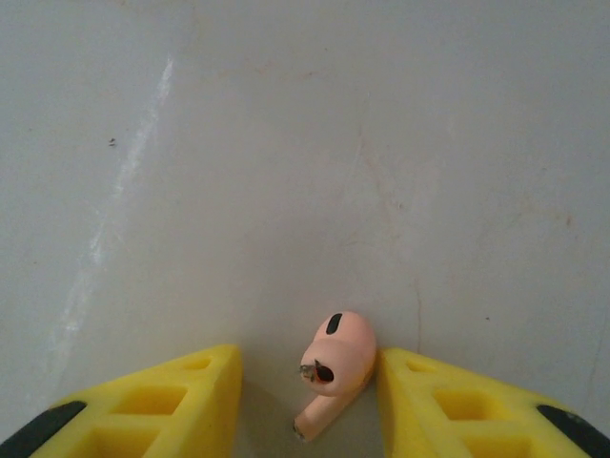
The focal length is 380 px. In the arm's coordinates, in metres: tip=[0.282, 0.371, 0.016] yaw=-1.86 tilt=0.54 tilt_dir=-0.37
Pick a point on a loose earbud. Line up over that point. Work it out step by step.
Loose earbud: at (335, 363)
Spot straight below the gripper: (308, 363)
Error right in the image: about 0.005 m
Error up in the image: about 0.004 m
Image right, in the arm's axes = (cos(yaw), sin(yaw)) = (cos(-1.86), sin(-1.86)) = (-0.285, -0.958)
Image up, in the arm's axes = (-sin(yaw), cos(yaw)) = (0.958, -0.285)
Move = error right * image right + error up * image up = 0.005 * (-0.285, -0.958) + 0.004 * (0.958, -0.285) = (0.002, -0.006) m
New position = tip + move = (0.282, 0.371) + (0.002, -0.006) = (0.284, 0.365) m
Distance to move = sqrt(0.002^2 + (-0.006)^2) = 0.006 m
Already lined up (within 0.02 m)? 0.006 < 0.02, so yes
